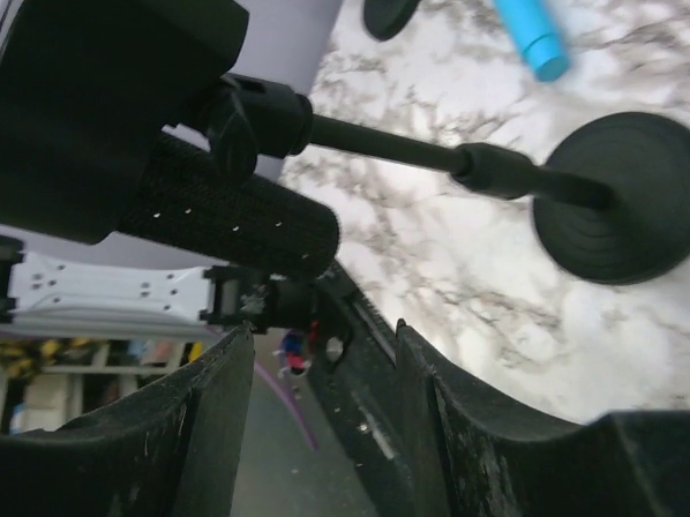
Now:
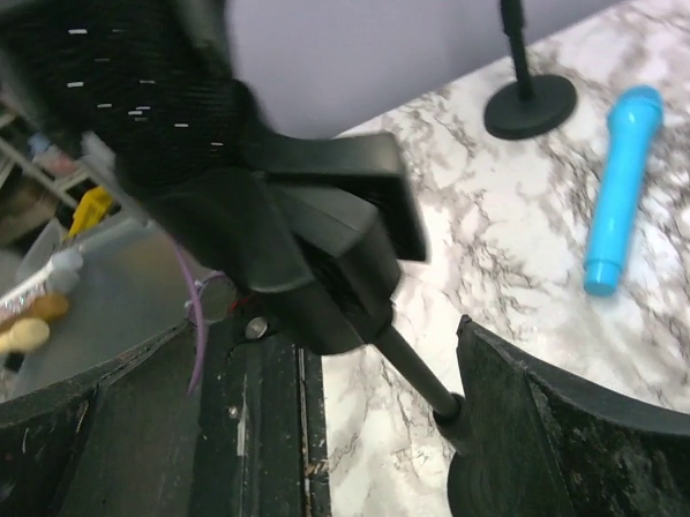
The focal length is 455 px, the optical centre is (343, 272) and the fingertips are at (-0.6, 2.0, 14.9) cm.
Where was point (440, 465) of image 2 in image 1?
[542, 335]
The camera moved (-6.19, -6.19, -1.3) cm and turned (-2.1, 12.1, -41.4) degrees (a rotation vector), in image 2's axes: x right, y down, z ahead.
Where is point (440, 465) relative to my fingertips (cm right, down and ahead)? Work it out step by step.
In image 1: (542, 335)
Lens distortion: small
Without the rotation = (542, 335) rotated by (2.1, -12.1, 41.4) degrees = (364, 393)
Parallax in x = 364 - 440 = -76 px
Pixels from centre = 364 - 343 = 21 px
Depth = (focal length * move right - pixels from centre * move ahead) / parallax = (455 * (-6.19) - 21 * (-1.3)) / (-76) = (-2816.45 - (-27.3)) / (-76) = -2789.15 / (-76) = 36.7 cm
Right of the camera ≈ 7.9 cm
Down from the camera ≈ 15.7 cm
Offset = (right, down, depth) - fingertips = (7.9, 15.7, 36.7) - (-0.6, 2.0, 14.9) = (8.5, 13.7, 21.8) cm
Between the fingers? no
